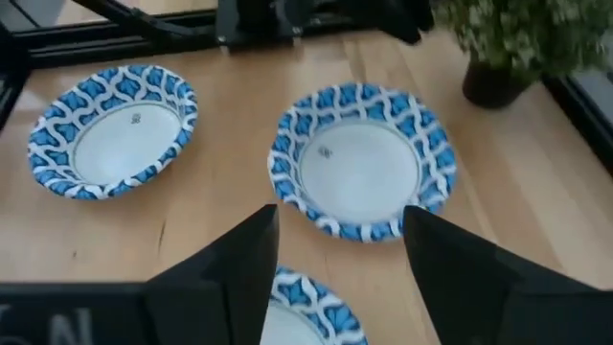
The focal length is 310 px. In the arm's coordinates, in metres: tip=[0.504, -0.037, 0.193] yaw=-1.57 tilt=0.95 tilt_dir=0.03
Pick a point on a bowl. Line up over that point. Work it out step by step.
Bowl: at (111, 132)
Spot straight below the gripper: (328, 309)
Error right in the image ~ -0.264 m
Error up in the image ~ 0.214 m
Image right, in the arm's axes = (cos(yaw), sin(yaw)) = (cos(-1.57), sin(-1.57)) = (0.001, -1.000)
Image up, in the arm's axes = (-sin(yaw), cos(yaw)) = (1.000, 0.001)
Move = error right * image right + error up * image up = -0.264 * (0.001, -1.000) + 0.214 * (1.000, 0.001) = (0.214, 0.264) m
Target = tip + move = (0.504, -0.037) + (0.214, 0.264) = (0.718, 0.227) m
Length of the move = sqrt(0.214**2 + 0.264**2) = 0.340 m
Lined up before the move (within 0.02 m)? 0.340 >= 0.02, so no
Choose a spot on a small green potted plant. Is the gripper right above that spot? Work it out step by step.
Small green potted plant: at (529, 38)
Spot straight below the gripper: (328, 309)
Error right in the image ~ 0.180 m
Error up in the image ~ 0.198 m
Image right, in the arm's axes = (cos(yaw), sin(yaw)) = (cos(-1.57), sin(-1.57)) = (0.001, -1.000)
Image up, in the arm's axes = (-sin(yaw), cos(yaw)) = (1.000, 0.001)
Move = error right * image right + error up * image up = 0.180 * (0.001, -1.000) + 0.198 * (1.000, 0.001) = (0.198, -0.180) m
Target = tip + move = (0.504, -0.037) + (0.198, -0.180) = (0.702, -0.217) m
Length of the move = sqrt(0.198**2 + (-0.180)**2) = 0.268 m
Lined up (within 0.02 m)? 0.268 >= 0.02, so no
